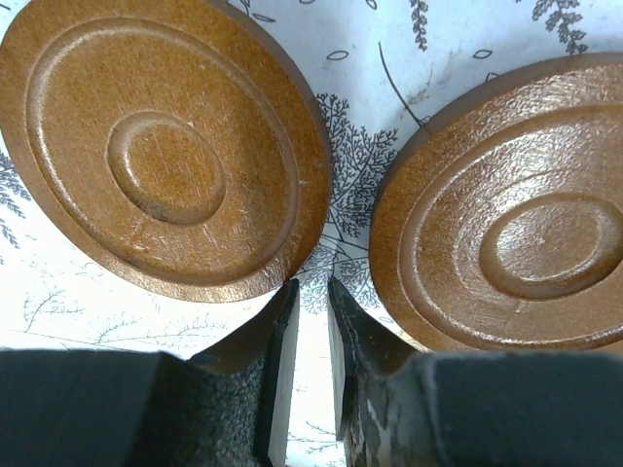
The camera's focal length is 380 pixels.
Prompt: aligned with the wooden coaster near (165, 133) within 0.03m? Return a boolean.
Response: False

Prompt: What's the forward offset of the wooden coaster near (165, 133) from the fingertips along the tool axis? (Unit: meters) Leave out the unit.
Response: 0.018

